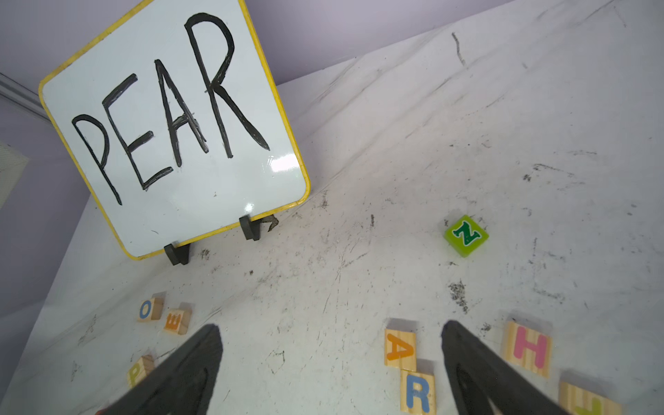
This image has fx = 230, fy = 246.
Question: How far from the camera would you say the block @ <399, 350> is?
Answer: 225 millimeters

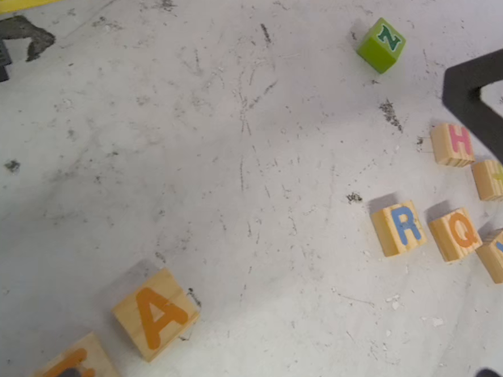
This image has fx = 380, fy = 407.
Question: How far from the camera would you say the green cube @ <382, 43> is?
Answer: 310 millimeters

